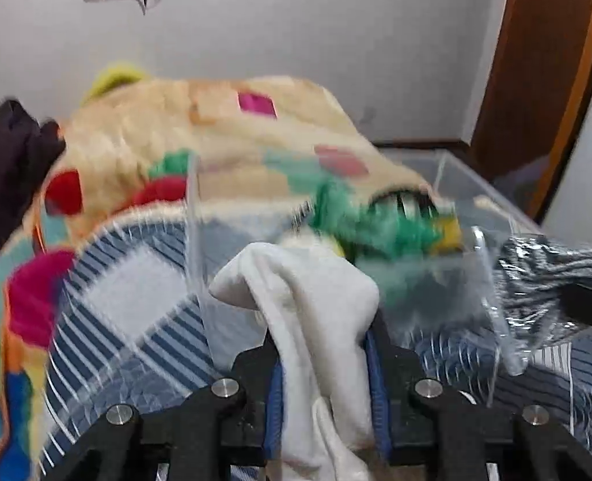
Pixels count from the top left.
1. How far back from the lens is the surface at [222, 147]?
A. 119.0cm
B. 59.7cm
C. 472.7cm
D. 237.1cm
B
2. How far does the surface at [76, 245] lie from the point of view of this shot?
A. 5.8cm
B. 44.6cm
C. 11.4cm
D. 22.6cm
B
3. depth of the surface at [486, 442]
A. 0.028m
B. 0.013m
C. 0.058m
C
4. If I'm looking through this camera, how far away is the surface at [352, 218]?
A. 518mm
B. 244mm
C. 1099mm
B
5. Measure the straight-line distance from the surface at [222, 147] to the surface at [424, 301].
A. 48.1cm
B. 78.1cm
A
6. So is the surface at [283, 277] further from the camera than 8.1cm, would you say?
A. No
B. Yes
B
